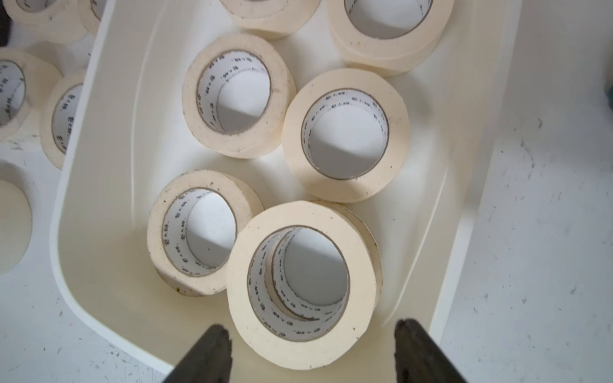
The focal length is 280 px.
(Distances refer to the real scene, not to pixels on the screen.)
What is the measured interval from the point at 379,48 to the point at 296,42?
99mm

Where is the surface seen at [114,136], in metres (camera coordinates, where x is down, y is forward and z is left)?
(-0.052, 0.277, 0.193)

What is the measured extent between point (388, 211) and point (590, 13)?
0.260m

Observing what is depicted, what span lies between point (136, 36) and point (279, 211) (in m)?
0.223

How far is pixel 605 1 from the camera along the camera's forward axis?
260 millimetres

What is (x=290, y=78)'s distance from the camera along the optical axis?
0.277 meters

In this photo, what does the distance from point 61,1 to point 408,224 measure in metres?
0.467

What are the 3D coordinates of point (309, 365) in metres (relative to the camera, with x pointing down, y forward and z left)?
(0.121, 0.212, -0.002)

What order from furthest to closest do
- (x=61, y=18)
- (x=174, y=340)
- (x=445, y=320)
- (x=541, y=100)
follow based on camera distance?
(x=61, y=18) > (x=541, y=100) > (x=174, y=340) > (x=445, y=320)

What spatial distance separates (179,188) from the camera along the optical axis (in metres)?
0.282

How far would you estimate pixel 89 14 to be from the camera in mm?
324

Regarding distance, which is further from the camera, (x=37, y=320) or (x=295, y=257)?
(x=37, y=320)

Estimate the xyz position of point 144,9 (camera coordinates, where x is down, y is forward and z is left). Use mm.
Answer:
(-170, 273, 162)

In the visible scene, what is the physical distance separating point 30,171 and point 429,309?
1.575ft

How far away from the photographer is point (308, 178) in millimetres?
260

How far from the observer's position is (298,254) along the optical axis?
0.293 m

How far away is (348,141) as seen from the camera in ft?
0.956

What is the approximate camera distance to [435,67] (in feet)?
0.916

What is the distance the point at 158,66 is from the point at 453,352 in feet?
1.330

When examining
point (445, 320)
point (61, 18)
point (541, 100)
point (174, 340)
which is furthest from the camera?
point (61, 18)

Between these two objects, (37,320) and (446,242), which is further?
(37,320)

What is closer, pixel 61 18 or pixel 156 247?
pixel 156 247

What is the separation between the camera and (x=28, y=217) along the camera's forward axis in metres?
0.351
